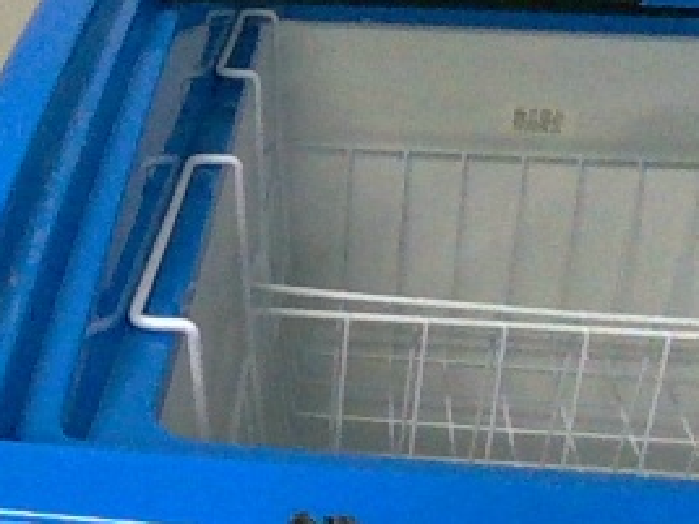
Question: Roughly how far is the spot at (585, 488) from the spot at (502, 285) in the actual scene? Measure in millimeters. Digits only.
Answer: 570

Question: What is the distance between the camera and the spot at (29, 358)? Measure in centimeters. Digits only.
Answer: 26.8

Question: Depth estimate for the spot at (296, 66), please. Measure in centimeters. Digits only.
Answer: 69.9

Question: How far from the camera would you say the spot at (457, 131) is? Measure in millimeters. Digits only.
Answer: 725

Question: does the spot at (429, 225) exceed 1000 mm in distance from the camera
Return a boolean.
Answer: False

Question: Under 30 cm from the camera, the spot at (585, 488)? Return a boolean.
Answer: True

